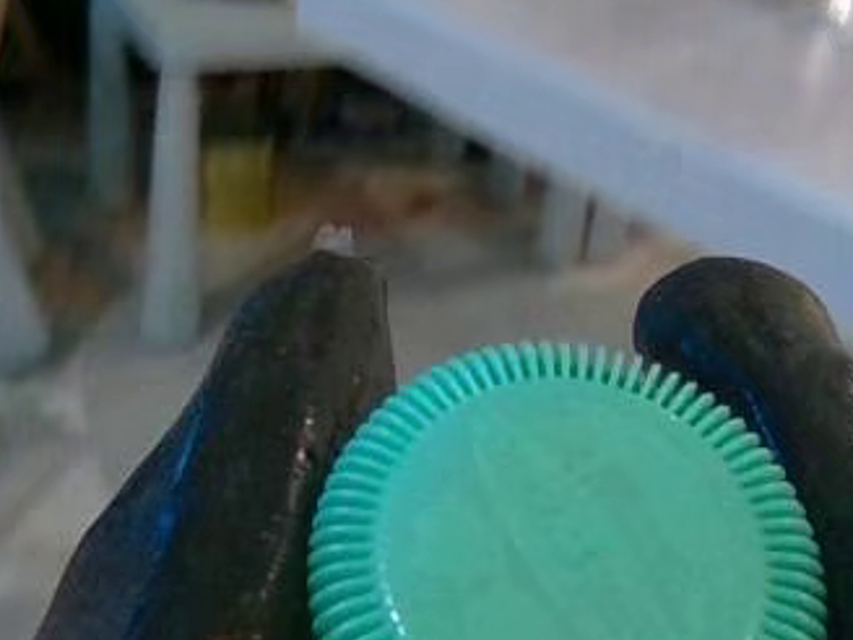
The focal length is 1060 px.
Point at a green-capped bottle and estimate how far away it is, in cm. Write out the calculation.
Position in the image: (568, 604)
Edge pixels: (313, 613), (823, 613)
Size in the image = 823 - 313 = 510 px
Physical size ~ 3.0 cm
Distance from the camera = focal length * physical size / size in the image = 1060 * 3.0 / 510 = 6.2 cm
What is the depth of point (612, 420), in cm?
6.9
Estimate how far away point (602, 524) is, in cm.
6.5
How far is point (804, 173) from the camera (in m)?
0.353
